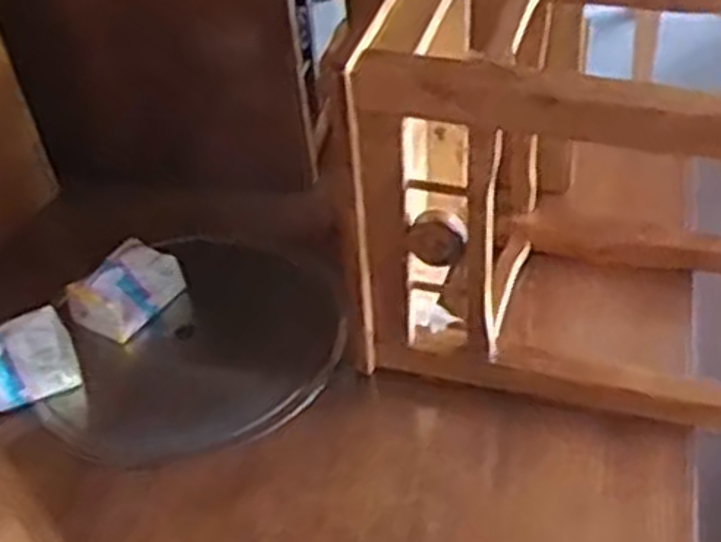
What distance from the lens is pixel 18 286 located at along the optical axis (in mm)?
1383

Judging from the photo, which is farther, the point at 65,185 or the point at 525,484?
the point at 65,185

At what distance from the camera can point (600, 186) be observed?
142.7 cm

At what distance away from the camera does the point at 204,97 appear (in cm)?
140.5

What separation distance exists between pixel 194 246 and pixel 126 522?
416mm

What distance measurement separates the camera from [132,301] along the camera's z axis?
118.9 cm

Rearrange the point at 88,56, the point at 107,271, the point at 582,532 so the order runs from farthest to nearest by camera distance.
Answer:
the point at 88,56 > the point at 107,271 > the point at 582,532

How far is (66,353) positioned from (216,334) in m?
0.214

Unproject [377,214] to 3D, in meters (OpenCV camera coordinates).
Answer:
(0.017, -0.056, 0.979)

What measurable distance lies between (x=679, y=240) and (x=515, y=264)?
19.7 cm

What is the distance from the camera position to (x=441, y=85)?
2.876 feet

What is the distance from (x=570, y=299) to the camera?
1.225m

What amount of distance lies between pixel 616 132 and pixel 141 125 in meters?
0.749

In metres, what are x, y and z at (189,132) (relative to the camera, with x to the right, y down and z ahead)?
(-0.242, -0.196, 1.418)

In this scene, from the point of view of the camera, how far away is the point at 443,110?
890 mm

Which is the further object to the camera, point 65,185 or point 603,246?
point 65,185

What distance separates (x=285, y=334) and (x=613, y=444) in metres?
0.441

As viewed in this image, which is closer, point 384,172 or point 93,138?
point 384,172

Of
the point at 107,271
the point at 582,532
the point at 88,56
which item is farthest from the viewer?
the point at 88,56

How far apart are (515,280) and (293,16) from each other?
45.7 centimetres

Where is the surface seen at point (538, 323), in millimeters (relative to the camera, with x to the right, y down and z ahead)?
(225, 66, 1241)

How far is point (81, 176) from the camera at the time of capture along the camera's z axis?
138.5cm

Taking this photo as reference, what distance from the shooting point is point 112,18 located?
1299 mm
